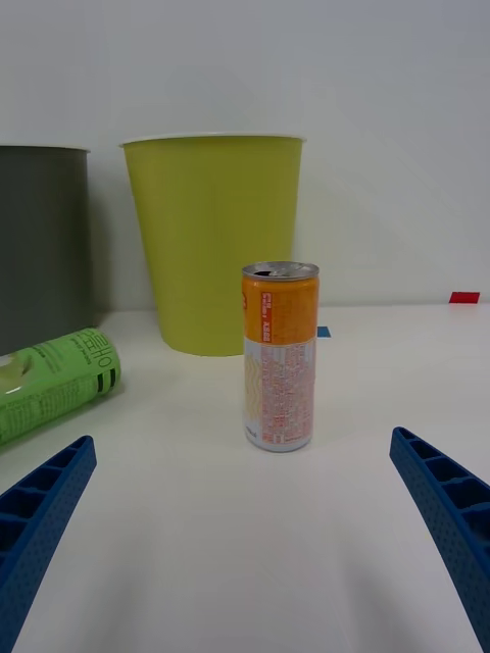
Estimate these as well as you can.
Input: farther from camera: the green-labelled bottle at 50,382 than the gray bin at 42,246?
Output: no
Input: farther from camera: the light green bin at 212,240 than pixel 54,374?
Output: yes
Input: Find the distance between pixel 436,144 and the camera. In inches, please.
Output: Close to 21.0 in.
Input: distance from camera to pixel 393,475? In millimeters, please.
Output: About 271 mm from the camera.
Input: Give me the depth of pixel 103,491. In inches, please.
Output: About 10.4 in from the camera.
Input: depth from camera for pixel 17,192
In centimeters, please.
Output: It's about 39.9 cm away.
